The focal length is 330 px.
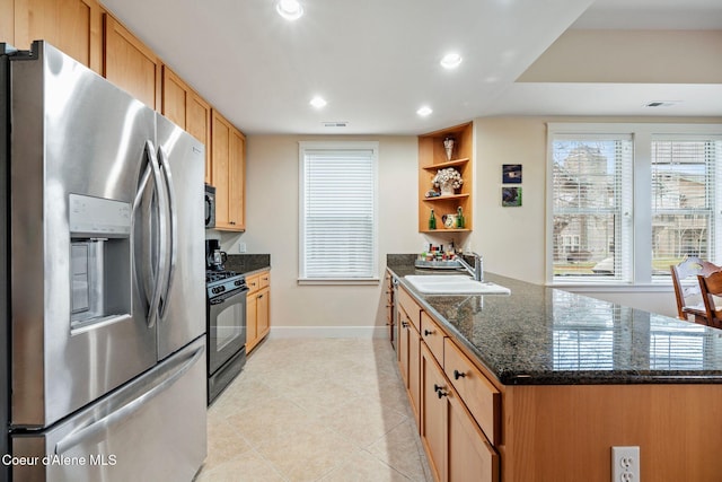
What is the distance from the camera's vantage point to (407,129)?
3.82 meters

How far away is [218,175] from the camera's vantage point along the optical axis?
10.7ft

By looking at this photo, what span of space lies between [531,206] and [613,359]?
2.99m

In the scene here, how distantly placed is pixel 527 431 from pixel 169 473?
4.66 feet

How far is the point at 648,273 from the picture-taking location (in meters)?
3.46

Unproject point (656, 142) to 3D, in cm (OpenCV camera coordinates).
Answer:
(313, -104, 354)

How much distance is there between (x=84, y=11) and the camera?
1.64m

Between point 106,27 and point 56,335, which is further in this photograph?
point 106,27

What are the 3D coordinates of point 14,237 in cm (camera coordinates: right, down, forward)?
(-91, -1, 87)

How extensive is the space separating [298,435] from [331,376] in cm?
88

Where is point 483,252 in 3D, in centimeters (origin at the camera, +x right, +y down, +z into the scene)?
(129, 12, 350)

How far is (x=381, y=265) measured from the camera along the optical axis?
4102mm

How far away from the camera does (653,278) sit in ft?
11.5

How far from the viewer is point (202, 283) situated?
1.69 meters

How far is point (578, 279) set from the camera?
3.52 metres

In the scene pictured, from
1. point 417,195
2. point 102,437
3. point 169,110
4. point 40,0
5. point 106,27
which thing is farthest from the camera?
point 417,195

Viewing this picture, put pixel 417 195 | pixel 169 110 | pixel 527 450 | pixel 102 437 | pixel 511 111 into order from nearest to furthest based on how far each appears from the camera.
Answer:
pixel 527 450, pixel 102 437, pixel 169 110, pixel 511 111, pixel 417 195

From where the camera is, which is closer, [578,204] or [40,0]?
[40,0]

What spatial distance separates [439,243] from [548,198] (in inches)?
49.8

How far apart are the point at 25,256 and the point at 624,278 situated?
454 centimetres

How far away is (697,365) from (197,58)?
284 cm

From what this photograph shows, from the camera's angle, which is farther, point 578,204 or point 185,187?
point 578,204

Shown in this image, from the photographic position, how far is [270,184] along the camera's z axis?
4.08m
